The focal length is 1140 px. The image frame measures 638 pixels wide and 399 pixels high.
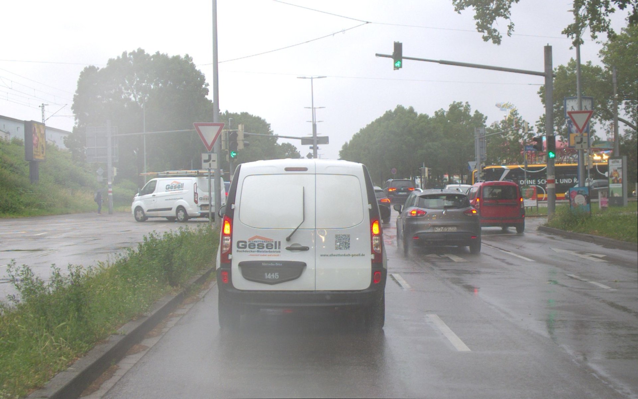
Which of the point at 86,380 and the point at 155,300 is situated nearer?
the point at 86,380

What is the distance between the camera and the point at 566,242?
29219 mm

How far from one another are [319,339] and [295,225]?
3.73 feet

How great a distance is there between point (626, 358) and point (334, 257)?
14384 millimetres

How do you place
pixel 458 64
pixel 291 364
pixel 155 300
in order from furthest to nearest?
1. pixel 458 64
2. pixel 155 300
3. pixel 291 364

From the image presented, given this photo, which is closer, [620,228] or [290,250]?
[290,250]

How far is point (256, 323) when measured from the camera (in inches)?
435

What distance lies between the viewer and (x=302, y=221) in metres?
11.0

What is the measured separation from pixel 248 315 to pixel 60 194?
221 feet

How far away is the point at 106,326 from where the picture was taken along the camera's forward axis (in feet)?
33.5

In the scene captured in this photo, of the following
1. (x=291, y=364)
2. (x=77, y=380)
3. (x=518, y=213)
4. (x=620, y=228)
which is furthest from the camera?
(x=518, y=213)

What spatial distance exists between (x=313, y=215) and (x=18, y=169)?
224 ft

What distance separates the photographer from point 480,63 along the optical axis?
126 ft

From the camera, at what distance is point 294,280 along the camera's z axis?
11071 millimetres

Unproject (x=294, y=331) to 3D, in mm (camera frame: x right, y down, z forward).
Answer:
(-219, 1307, 11047)

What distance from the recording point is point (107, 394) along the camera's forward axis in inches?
326

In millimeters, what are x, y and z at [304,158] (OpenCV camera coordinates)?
(-126, -357, 11178)

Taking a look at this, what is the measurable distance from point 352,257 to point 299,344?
0.99m

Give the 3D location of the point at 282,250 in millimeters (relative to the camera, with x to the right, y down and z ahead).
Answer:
(-331, 535, 11056)

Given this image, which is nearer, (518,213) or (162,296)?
(162,296)

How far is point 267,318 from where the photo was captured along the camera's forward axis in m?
11.0

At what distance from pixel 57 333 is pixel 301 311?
97.9 inches

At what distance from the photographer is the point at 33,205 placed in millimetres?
72271
